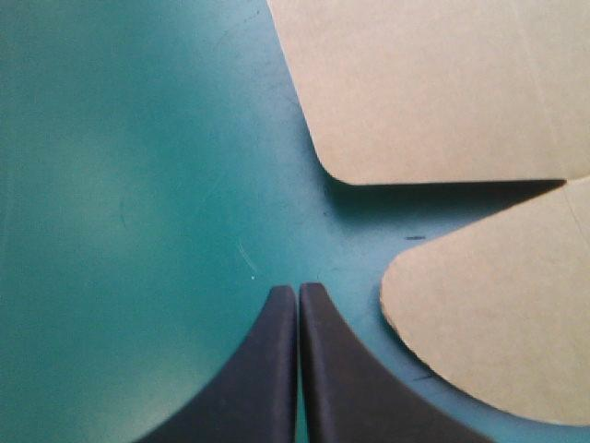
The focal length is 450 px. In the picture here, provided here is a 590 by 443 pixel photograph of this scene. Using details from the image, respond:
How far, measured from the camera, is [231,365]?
0.263ft

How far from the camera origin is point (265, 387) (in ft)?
0.238

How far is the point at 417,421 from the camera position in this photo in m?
0.061

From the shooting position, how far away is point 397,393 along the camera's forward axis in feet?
0.229

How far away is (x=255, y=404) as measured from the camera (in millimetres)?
67

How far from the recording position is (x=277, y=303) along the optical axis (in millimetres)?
104

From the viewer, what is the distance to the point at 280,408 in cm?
6.6

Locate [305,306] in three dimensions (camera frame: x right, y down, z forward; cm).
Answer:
(0.3, 2.4, 10.2)

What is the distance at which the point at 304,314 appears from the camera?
0.099 metres

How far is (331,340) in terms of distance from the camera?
3.45 inches
